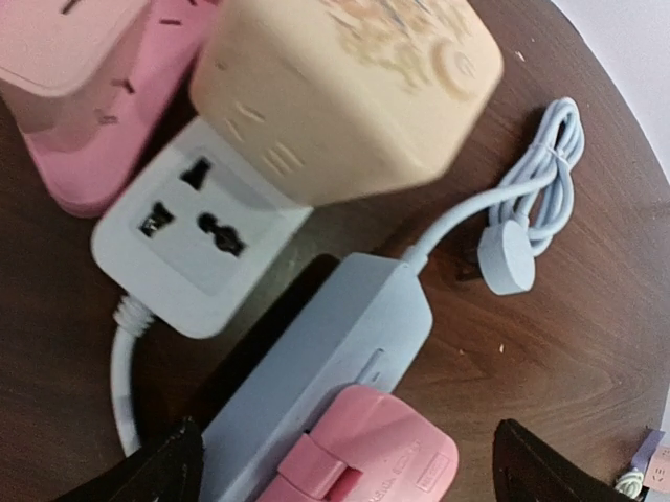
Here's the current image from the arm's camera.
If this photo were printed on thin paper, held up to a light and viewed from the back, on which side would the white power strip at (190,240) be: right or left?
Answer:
right
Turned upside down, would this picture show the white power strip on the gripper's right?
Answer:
yes
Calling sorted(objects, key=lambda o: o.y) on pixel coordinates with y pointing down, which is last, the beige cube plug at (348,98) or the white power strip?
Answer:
the white power strip
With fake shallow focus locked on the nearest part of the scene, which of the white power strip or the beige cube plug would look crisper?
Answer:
the beige cube plug
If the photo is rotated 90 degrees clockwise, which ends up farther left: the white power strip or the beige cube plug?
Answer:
the white power strip
